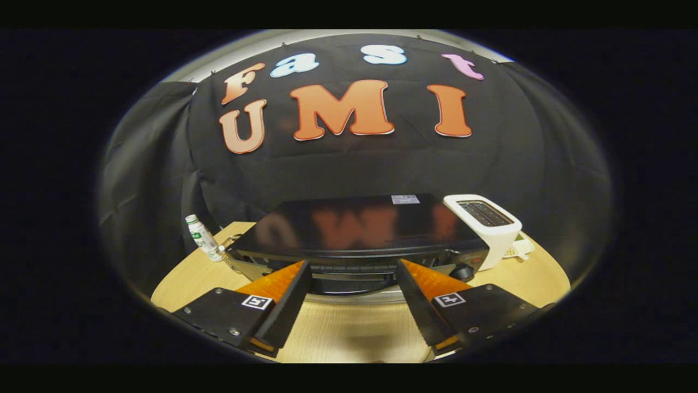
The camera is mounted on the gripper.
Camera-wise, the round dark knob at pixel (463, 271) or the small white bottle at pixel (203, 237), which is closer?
the round dark knob
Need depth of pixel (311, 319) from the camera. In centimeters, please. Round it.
29cm
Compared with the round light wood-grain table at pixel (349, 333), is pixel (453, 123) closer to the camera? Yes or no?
no
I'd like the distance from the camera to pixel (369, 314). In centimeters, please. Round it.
29cm
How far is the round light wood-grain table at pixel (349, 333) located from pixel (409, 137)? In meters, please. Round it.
0.72m
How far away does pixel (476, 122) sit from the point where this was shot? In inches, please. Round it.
21in
